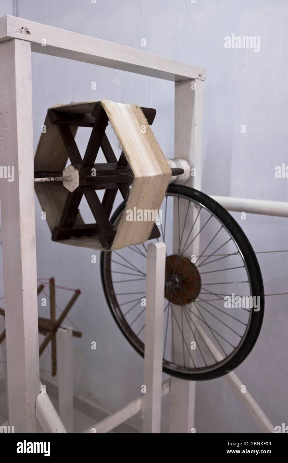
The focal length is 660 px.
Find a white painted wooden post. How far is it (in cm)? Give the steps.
Location: (194, 160)
Edge pixels: (181, 432), (189, 82)
Size in pixels = √((189 - 181)² + (432 - 82)²) = 350 px
True size ≈ 122.4 cm
Depth = focal length · true size / size in pixels = 660 · 122.4 / 350 = 230.8 cm
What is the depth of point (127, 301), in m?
3.079
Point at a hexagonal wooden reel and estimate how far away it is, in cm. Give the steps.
Location: (99, 176)
Edge pixels: (98, 102), (102, 248)
Size in pixels = √((102 - 98)² + (248 - 102)²) = 146 px
True size ≈ 42.5 cm
Depth = focal length · true size / size in pixels = 660 · 42.5 / 146 = 192.1 cm
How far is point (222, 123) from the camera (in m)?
2.523
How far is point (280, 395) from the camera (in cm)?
252.3
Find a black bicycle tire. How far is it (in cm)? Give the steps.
Location: (251, 272)
Edge pixels: (196, 190), (222, 375)
Size in pixels = √((222 - 196)² + (375 - 190)²) = 187 px
True size ≈ 58.8 cm
Depth = focal length · true size / size in pixels = 660 · 58.8 / 187 = 207.5 cm
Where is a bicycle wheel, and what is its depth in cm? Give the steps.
Location: (192, 287)
Edge pixels: (168, 187), (213, 377)
Size in pixels = √((213 - 168)² + (377 - 187)²) = 195 px
True size ≈ 71.6 cm
Depth = focal length · true size / size in pixels = 660 · 71.6 / 195 = 242.3 cm
